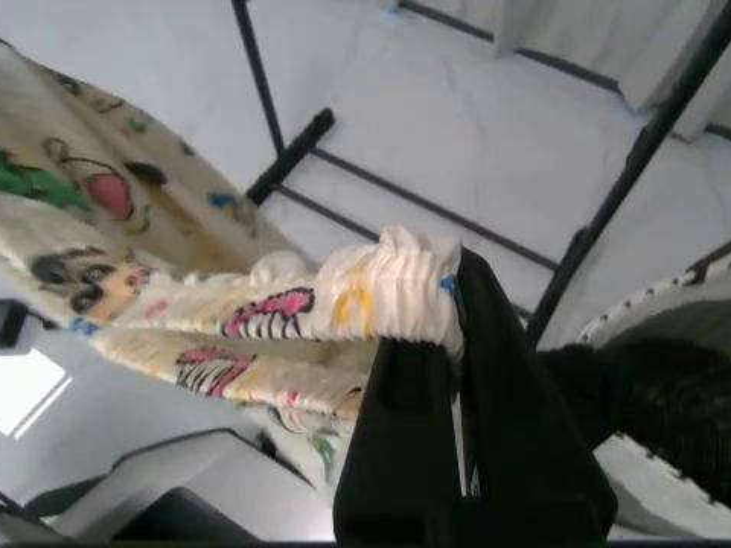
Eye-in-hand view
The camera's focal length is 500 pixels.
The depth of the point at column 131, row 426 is 1.0 m.
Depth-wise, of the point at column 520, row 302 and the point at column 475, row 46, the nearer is the point at column 520, row 302.
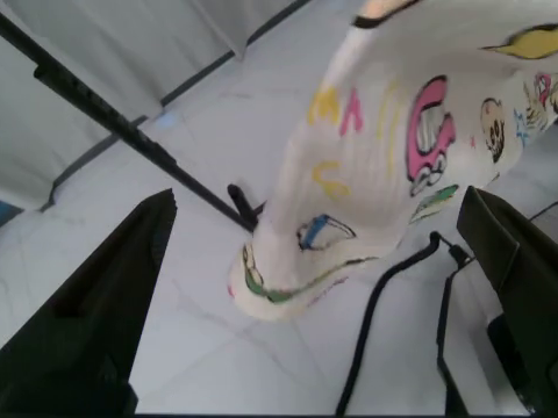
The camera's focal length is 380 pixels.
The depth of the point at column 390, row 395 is 0.9 m.
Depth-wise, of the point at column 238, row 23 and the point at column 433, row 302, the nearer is the point at column 433, row 302.
